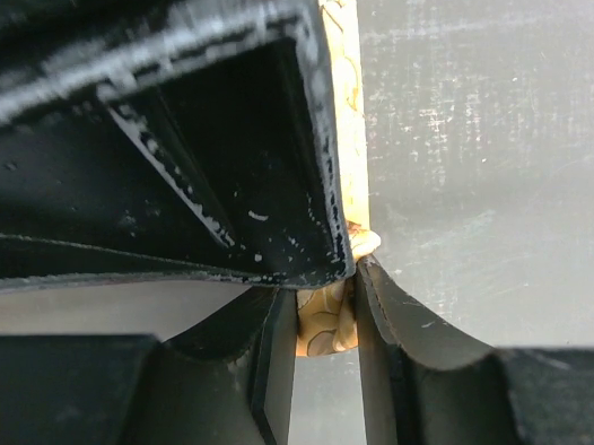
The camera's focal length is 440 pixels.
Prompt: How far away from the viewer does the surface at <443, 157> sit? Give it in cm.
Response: Approx. 14.9 centimeters.

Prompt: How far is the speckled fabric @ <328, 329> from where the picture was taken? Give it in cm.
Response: Approx. 14.2 centimeters.

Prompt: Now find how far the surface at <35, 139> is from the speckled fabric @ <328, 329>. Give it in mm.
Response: Approx. 103 millimeters.

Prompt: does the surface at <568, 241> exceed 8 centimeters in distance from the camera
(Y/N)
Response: Y.

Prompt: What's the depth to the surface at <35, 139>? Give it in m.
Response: Approx. 0.063 meters.

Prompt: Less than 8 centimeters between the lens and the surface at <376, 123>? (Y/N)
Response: N.

